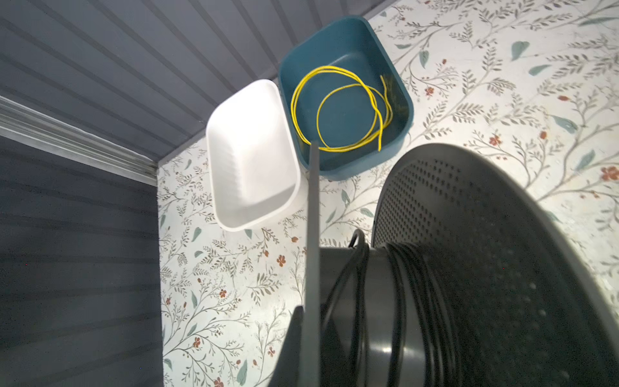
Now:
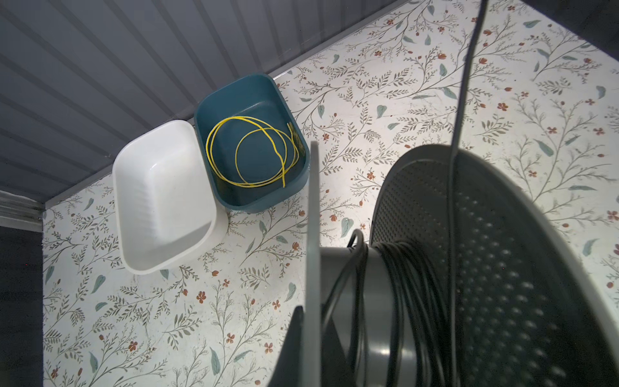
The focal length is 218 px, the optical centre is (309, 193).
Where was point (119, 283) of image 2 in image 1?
[211, 236]
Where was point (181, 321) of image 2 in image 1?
[263, 280]
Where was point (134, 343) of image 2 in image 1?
[224, 291]
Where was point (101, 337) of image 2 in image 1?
[199, 280]
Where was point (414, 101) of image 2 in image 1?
[581, 28]
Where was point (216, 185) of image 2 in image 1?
[299, 148]
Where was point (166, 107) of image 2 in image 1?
[250, 69]
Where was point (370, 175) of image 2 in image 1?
[495, 140]
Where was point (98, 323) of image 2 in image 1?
[197, 268]
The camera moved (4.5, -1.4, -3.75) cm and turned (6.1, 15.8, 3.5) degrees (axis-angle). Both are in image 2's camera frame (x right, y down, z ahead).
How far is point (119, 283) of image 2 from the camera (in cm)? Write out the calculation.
Same point in image 1: (211, 236)
Lens distortion: small
With the camera's turn undone = (211, 236) rotated by (-6.1, -15.8, -3.5) degrees = (125, 281)
Shift in x = 125 - 119 = 6 px, too small to triangulate
Depth ≈ 38.9 cm
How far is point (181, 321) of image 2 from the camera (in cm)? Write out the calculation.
Same point in image 1: (263, 280)
Lens distortion: small, but non-square pixels can throw off triangulation
Depth ≈ 35.1 cm
